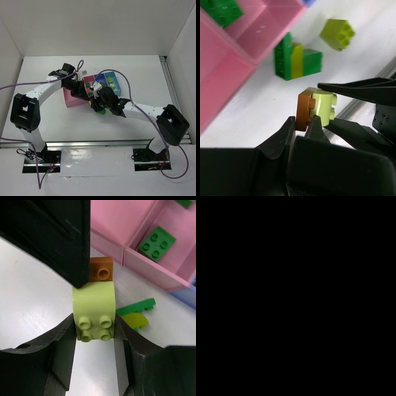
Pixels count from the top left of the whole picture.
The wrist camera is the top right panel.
I'm about to grab the lime studded brick near (337, 34). How wide is it? Probably around 1.9 inches.
Out of the small orange-brown brick near (303, 110) and the lime studded brick near (337, 34), which one is the farther away? the lime studded brick
Distance, the lime studded brick near (337, 34) to the small orange-brown brick near (303, 110)? ~6.4 inches
